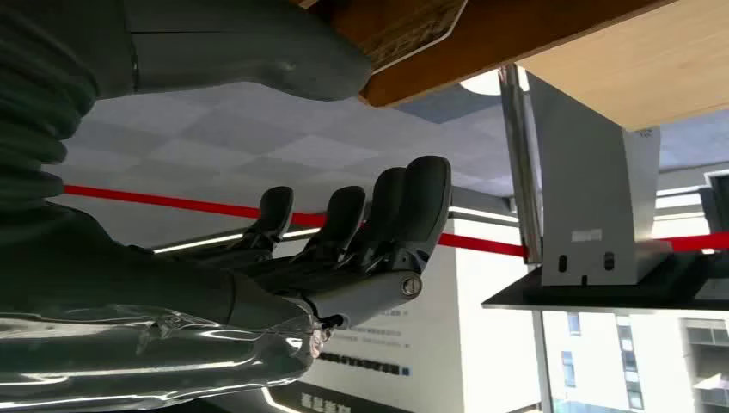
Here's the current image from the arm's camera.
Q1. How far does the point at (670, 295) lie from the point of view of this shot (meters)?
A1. Depth: 0.743m.

